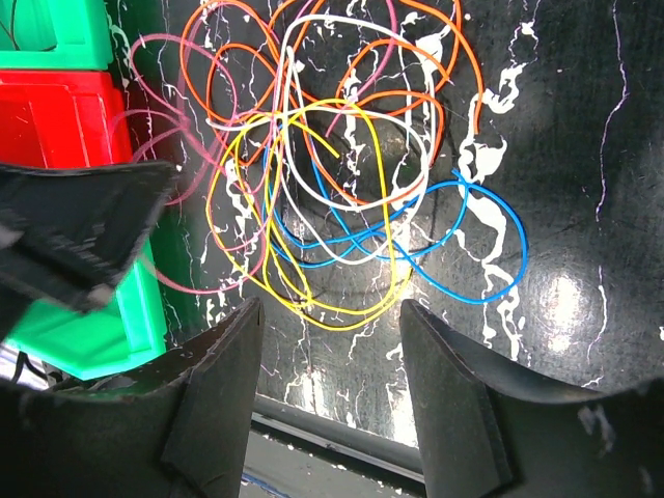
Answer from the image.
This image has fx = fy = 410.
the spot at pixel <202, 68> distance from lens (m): 0.28
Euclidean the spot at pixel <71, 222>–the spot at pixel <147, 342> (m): 0.19
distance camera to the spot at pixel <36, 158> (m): 0.40
